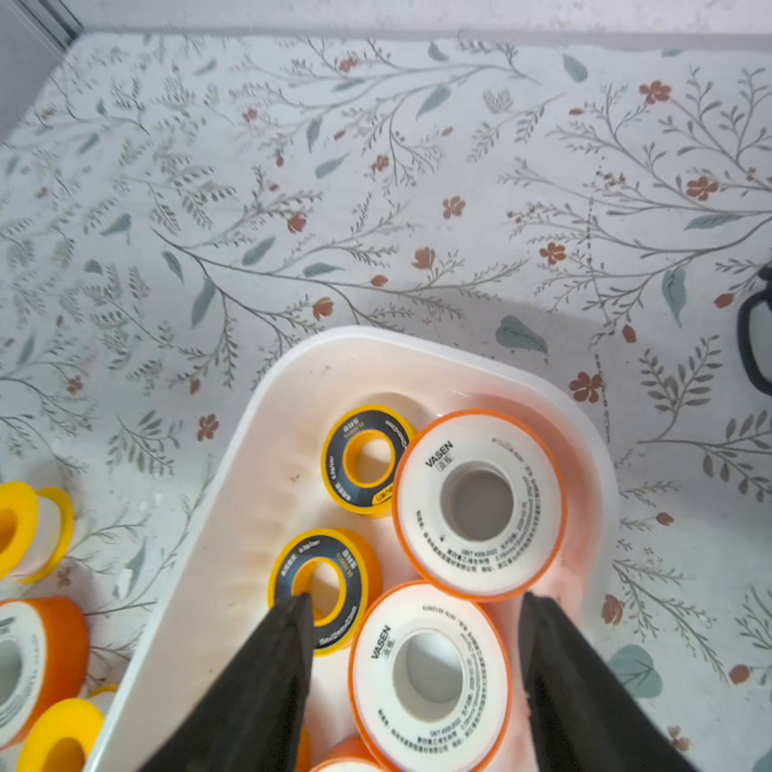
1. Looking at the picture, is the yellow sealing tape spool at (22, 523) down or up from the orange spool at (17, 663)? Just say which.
Up.
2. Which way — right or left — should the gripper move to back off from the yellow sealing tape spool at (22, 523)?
Right.
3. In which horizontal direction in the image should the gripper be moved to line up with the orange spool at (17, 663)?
Left.
